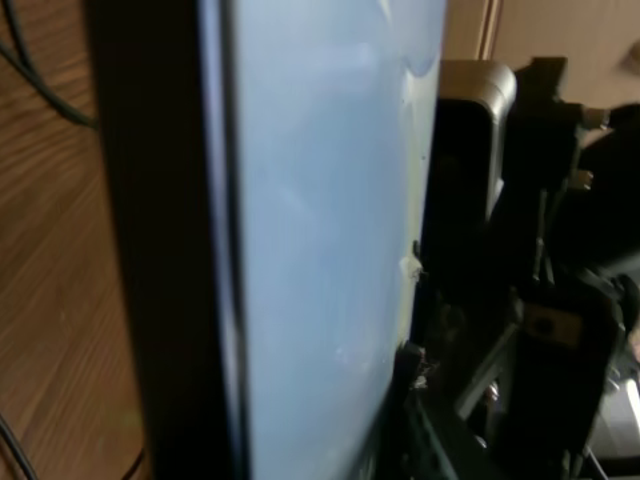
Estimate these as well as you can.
Going by depth from the camera, is the spot at column 18, row 127 the nearer one relative to the spot at column 78, row 296? Answer yes or no.

Yes.

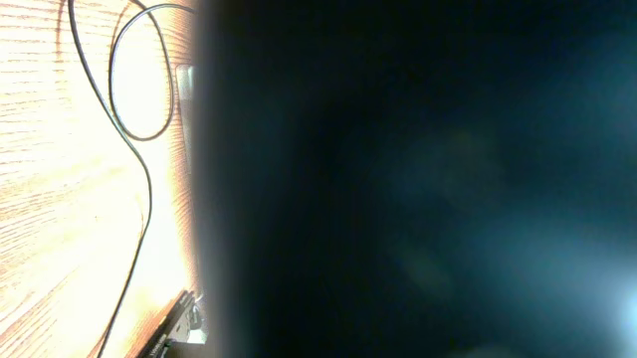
Going by depth from the camera, is the spot at column 32, row 249 the nearer one relative to the spot at column 177, row 122? Answer yes or no.

Yes.

